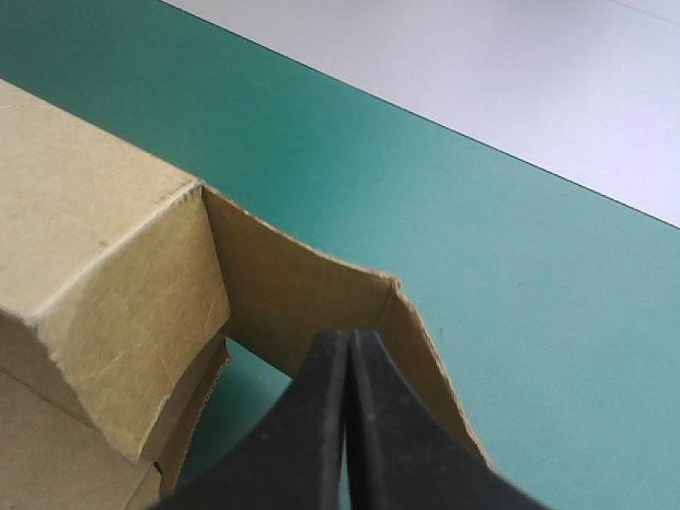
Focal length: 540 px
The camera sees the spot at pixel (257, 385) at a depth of 17.4 inches.
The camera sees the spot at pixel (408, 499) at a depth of 2.5 inches.
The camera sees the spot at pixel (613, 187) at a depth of 22.3 inches.
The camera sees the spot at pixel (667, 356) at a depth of 19.0 inches.
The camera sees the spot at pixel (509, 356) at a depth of 18.5 inches.
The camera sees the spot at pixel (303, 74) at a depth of 24.2 inches.
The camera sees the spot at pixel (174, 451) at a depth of 14.8 inches.
